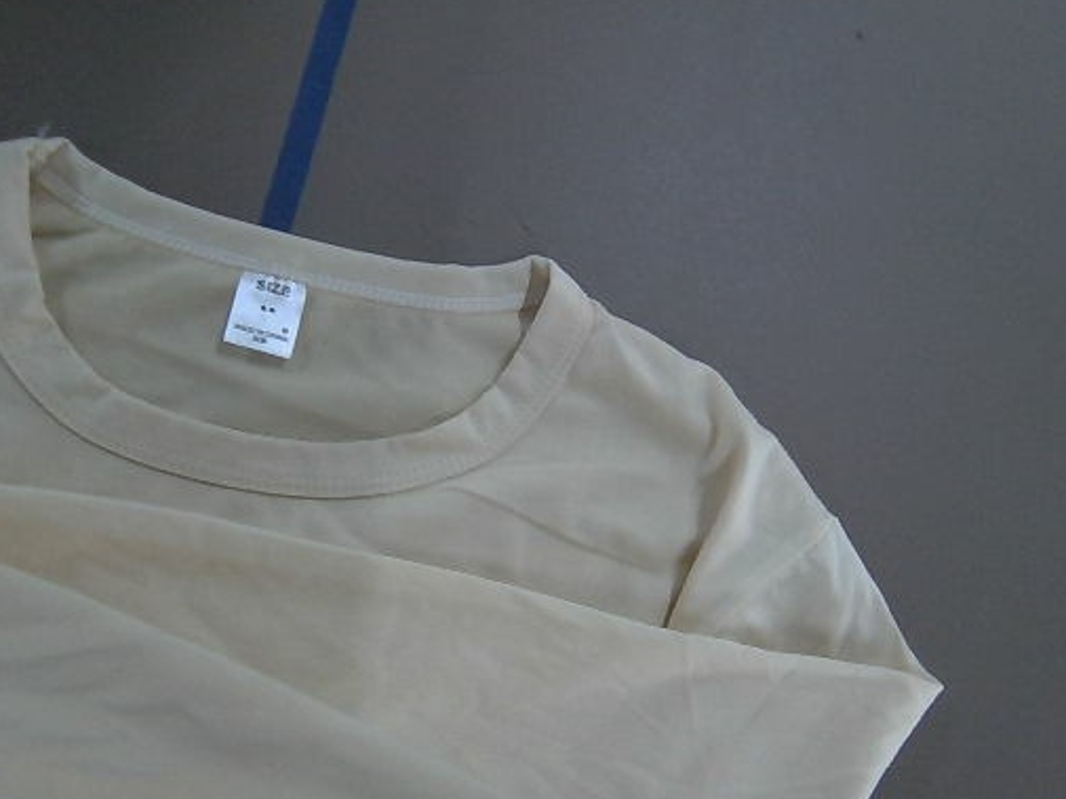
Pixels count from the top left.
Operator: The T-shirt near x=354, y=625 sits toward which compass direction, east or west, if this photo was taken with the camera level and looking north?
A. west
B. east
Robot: A
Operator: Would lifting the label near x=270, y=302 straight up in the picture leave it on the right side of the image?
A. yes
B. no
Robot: B
